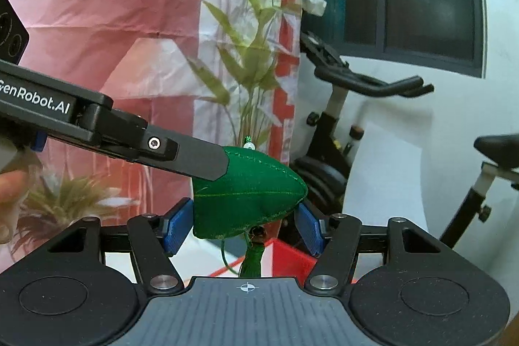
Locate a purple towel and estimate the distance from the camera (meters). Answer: No purple towel in view.
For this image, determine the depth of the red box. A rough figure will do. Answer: 0.39 meters.
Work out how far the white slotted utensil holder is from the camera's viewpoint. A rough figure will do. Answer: No white slotted utensil holder in view.
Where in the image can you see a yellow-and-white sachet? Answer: No yellow-and-white sachet visible.
